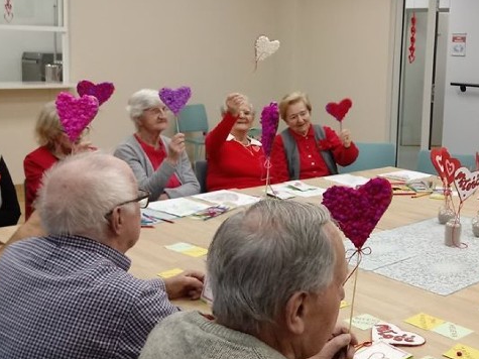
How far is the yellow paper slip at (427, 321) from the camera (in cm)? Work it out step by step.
Endpoints: (404, 321), (444, 321)
True size ≈ 12.0 cm
Apparent size = 444 - 404 = 40 px
Focal length ≈ 660 px
Distance from the camera = focal length * true size / apparent size = 660 * 12.0 / 40 = 198.0 cm
